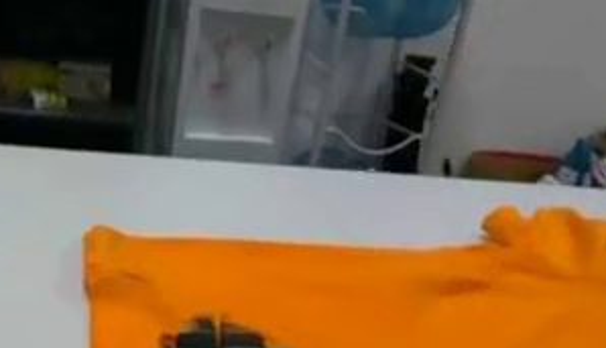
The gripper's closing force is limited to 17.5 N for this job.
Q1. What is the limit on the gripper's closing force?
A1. The gripper's closing force is limited to 17.5 N.

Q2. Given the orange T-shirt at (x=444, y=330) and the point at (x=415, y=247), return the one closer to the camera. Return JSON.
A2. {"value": "orange T-shirt at (x=444, y=330)"}

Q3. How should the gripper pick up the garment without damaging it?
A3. Pinch an edge gently and lift slowly

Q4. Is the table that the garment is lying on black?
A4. No, the table is white.

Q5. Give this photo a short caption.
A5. Shirt laid on a white table

